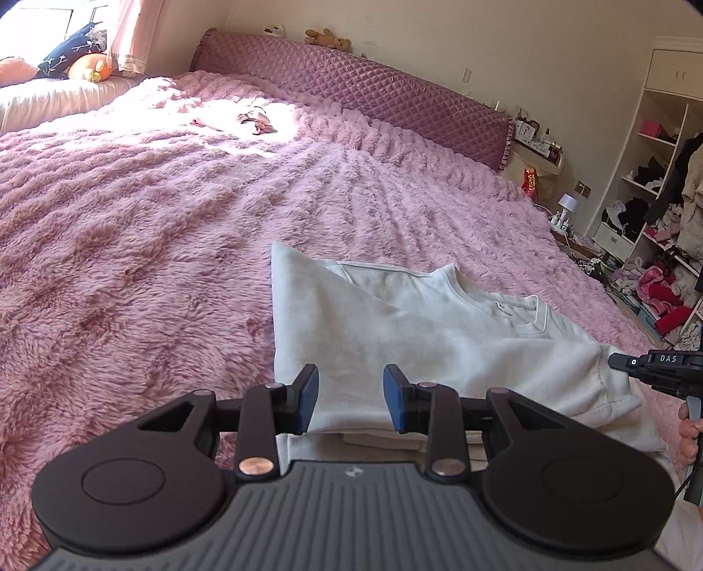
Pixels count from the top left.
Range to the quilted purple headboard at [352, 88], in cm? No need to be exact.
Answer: 166 cm
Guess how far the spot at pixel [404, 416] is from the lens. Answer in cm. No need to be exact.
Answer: 10 cm
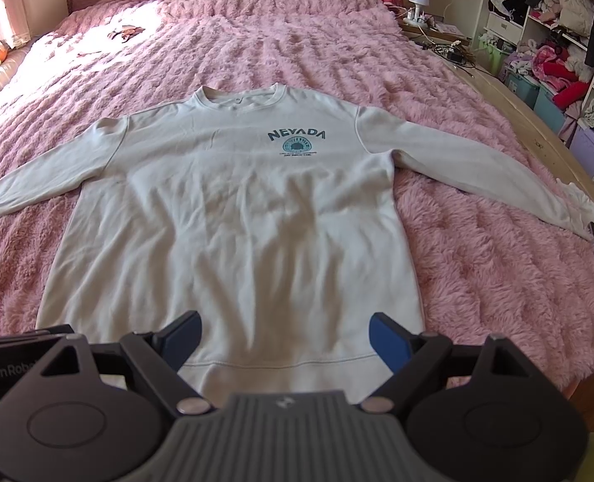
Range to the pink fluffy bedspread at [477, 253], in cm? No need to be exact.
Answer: 38 cm
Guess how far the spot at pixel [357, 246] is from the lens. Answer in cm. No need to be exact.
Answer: 40 cm
